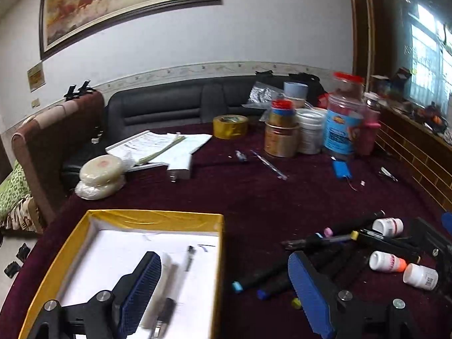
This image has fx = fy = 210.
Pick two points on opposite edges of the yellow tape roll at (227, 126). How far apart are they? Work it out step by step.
Physical span ≈ 10.2 cm
Edge pixels: (213, 127), (247, 127)
Apparent span = 247 - 213 = 34 px
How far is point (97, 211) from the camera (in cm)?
28.7
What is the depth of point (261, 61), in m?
1.395
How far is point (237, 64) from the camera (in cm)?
141.6
